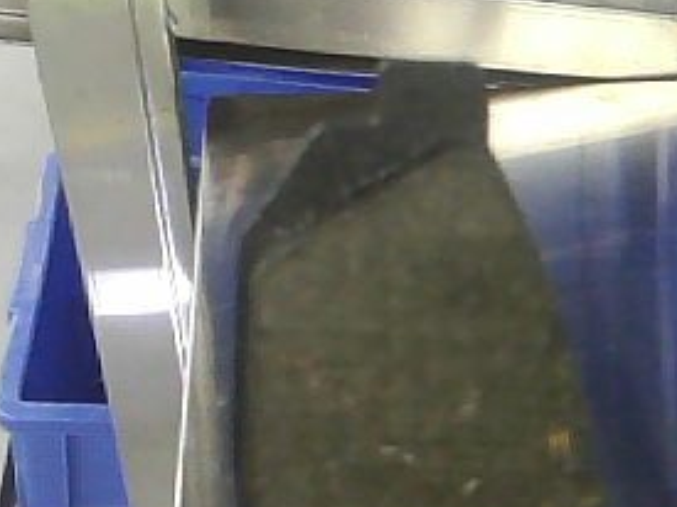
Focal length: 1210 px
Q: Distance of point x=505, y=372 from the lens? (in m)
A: Somewhere near 0.11 metres.
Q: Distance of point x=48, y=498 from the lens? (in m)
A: Somewhere near 0.90 metres.
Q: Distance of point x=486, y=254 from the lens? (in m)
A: Somewhere near 0.11 metres.
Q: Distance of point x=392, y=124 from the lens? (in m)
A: Somewhere near 0.12 metres.
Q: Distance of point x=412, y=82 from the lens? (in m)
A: Somewhere near 0.13 metres.
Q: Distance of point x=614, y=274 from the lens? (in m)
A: Somewhere near 0.51 metres.
